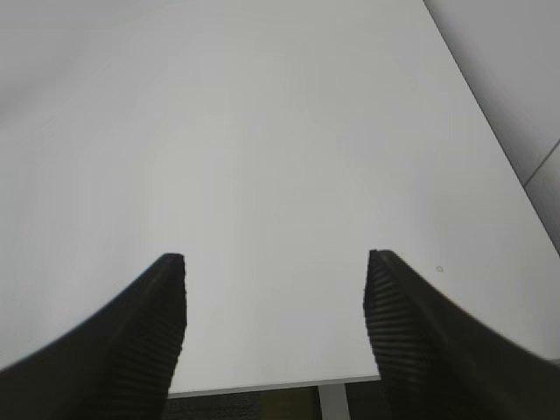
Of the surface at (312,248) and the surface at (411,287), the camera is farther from the surface at (312,248).
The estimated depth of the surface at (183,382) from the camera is 34.8 cm.
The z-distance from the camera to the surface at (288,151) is 51.5 cm.
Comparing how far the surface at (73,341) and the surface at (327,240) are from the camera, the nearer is the surface at (73,341).
